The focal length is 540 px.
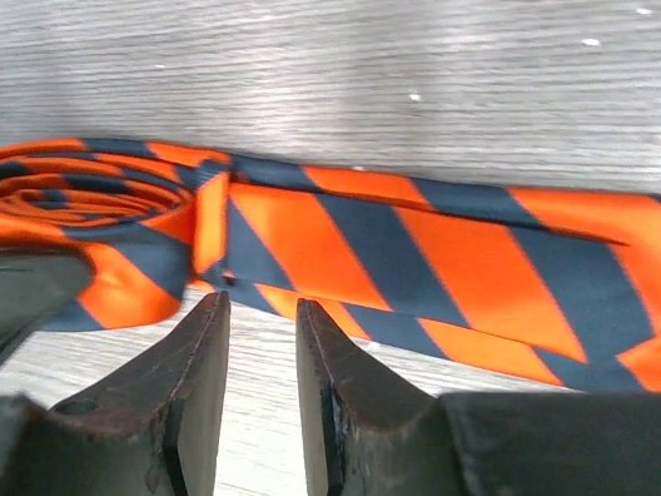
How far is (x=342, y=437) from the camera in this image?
65mm

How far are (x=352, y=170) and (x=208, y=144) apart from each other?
5.3 cm

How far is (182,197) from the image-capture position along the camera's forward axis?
7.23 inches

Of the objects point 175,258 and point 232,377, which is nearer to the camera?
point 175,258

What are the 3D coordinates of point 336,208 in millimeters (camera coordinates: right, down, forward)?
(1, -12, 173)

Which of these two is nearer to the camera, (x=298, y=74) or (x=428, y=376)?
(x=298, y=74)

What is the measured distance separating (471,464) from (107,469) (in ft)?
0.103

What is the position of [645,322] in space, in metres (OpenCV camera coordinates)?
(0.084, 0.020, 0.155)

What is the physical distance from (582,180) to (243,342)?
13.2 cm

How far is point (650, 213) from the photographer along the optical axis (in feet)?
0.491

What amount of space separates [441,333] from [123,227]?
0.353 feet

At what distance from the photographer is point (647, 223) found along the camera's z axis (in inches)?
5.92

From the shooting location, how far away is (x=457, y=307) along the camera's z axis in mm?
169

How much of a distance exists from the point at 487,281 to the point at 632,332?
40mm

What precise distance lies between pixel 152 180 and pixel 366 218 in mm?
77

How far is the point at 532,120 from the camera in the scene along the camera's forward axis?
15.3cm

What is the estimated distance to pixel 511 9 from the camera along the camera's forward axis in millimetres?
145

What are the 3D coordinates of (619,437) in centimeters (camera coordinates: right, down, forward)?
(1.7, 1.2, 3.5)

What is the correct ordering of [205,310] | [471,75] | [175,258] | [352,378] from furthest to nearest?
[175,258] > [471,75] > [205,310] > [352,378]

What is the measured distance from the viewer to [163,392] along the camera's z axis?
80mm

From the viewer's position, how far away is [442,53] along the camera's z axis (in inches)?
6.04

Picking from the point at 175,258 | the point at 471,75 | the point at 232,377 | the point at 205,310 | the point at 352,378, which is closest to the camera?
the point at 352,378

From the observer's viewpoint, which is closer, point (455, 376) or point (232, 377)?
point (455, 376)
